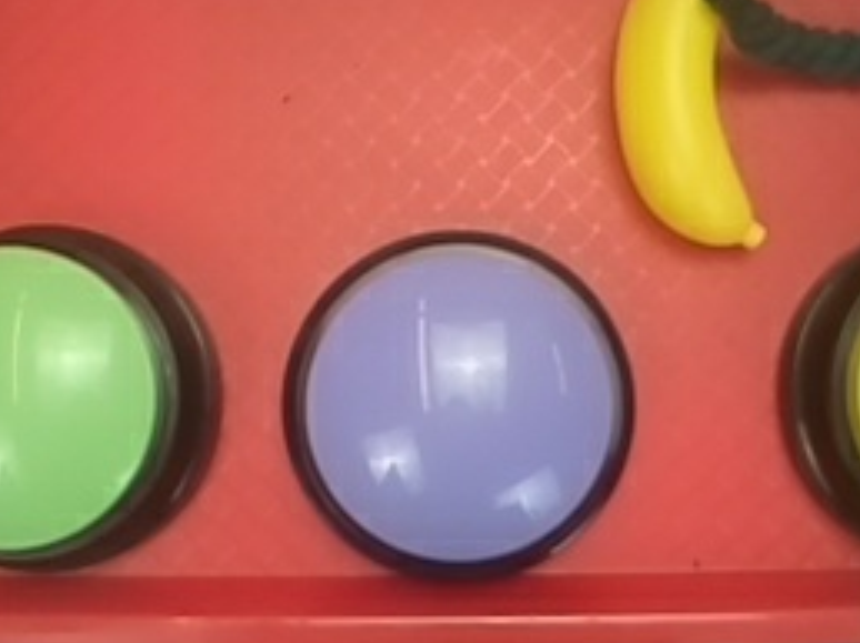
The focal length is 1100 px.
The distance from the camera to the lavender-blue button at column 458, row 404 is 24.8 centimeters.
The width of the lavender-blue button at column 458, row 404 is 7.9 centimeters.
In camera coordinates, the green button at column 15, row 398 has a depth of 24.5 centimeters.
